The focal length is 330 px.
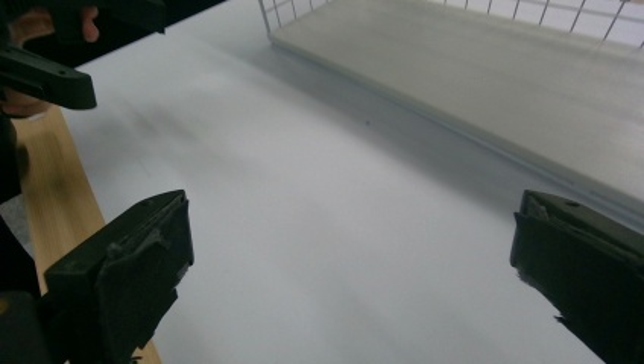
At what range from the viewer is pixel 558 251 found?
0.074m

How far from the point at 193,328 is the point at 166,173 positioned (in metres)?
0.137

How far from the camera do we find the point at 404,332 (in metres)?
0.168

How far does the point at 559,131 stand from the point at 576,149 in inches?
0.70

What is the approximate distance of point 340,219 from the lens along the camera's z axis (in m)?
0.218

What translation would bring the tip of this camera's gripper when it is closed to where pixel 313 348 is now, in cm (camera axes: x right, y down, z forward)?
(-1.3, 8.0, 5.8)

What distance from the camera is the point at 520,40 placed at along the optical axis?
290mm

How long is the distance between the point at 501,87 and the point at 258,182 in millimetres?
201

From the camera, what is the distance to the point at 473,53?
28.9 centimetres

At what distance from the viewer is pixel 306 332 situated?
17.6cm

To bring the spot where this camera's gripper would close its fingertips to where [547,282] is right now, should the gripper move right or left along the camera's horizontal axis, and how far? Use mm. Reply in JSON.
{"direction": "right", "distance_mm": 45}

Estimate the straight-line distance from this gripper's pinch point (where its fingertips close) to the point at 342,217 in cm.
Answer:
10.8

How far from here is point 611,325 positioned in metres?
0.064

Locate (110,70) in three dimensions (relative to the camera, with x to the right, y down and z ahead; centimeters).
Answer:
(-27.0, -14.2, 41.8)

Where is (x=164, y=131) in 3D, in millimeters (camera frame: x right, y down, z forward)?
(-149, -48, 312)

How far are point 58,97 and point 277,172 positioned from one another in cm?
13.9

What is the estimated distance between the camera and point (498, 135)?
22.2 cm

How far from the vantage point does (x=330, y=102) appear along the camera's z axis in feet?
0.987

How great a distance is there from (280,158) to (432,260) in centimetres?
13.8

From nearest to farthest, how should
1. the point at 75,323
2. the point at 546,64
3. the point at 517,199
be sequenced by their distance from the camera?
the point at 75,323 < the point at 517,199 < the point at 546,64

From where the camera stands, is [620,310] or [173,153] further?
[173,153]

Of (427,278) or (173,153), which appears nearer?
(427,278)

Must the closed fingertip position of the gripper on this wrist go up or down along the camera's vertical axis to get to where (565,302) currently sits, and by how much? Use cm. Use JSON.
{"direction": "down", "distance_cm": 2.1}

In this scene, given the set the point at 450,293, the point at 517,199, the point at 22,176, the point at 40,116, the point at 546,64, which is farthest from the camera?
the point at 40,116

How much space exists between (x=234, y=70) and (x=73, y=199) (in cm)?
20.2

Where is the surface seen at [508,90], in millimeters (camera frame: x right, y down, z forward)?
(142, -70, 250)
